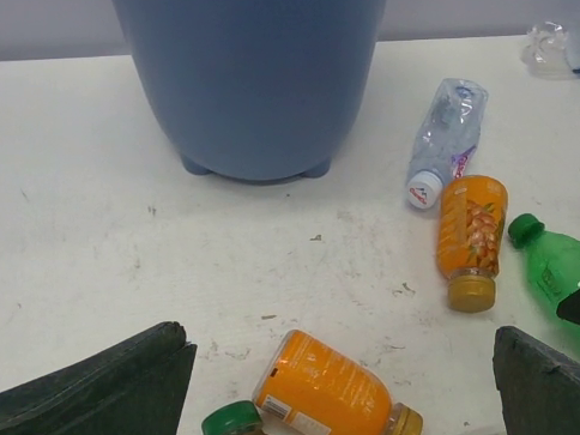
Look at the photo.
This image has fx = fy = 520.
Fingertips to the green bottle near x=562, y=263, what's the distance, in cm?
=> Around 35.3 centimetres
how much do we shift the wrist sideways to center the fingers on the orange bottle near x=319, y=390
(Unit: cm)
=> Left 2.1 centimetres
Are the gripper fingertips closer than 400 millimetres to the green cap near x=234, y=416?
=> Yes
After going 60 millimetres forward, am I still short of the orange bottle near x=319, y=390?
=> Yes
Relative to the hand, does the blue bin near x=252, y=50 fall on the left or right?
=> Left
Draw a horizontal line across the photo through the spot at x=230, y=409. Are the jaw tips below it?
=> No
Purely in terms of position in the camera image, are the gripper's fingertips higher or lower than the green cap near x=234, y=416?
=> Higher
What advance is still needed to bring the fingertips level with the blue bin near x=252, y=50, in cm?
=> Around 26.2 centimetres
